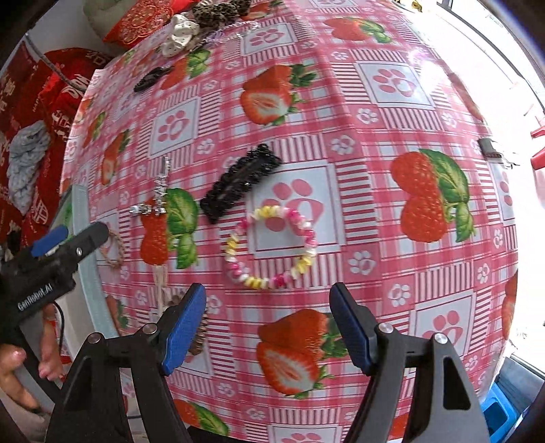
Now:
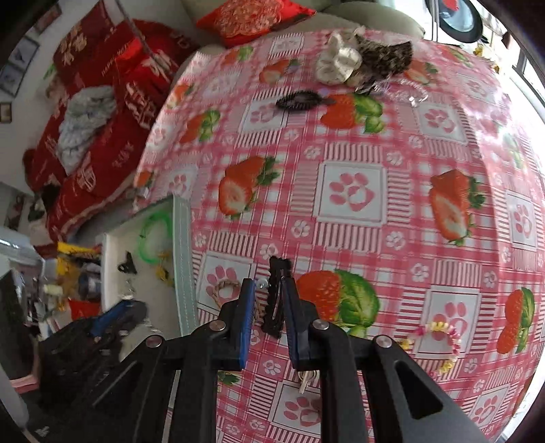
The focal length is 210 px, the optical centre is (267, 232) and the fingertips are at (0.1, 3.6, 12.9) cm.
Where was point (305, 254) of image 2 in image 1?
[143, 188]
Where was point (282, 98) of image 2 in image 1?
[138, 83]
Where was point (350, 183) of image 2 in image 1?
[172, 121]
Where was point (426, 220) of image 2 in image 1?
[236, 118]
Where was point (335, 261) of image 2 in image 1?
[161, 184]
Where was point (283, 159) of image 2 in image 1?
[134, 127]
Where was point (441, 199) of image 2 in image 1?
[254, 95]
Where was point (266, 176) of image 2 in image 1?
[123, 144]
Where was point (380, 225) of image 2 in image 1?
[192, 140]
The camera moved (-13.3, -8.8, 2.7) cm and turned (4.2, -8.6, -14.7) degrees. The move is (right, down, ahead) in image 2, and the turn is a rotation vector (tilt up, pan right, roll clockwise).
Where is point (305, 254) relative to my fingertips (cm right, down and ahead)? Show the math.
In image 1: (143, 188)
Lens distortion: too large to triangulate
Depth by eye ≈ 20.6 cm
Right of the camera = (x − centre x) × depth / focal length = (305 − 267) × 20.6 / 210 = 3.7 cm
Down from the camera = (y − centre y) × depth / focal length = (254 − 232) × 20.6 / 210 = 2.2 cm
Offset = (right, down, depth) − fingertips = (3.7, 2.2, 20.6) − (0.1, 3.6, 12.9) = (3.6, -1.4, 7.7) cm
If I closed now, would that point be between the fingertips? no
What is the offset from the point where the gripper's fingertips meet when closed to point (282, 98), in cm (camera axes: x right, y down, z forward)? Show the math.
In image 1: (138, 83)
Lens distortion: too large to triangulate
Depth by eye ≈ 25.5 cm
Right of the camera ≈ 2.2 cm
Down from the camera ≈ -19.1 cm
Offset = (right, down, depth) − fingertips = (2.2, -19.1, 25.5) − (0.1, 3.6, 12.9) = (2.1, -22.7, 12.6) cm
If I closed now, would that point be between the fingertips? no
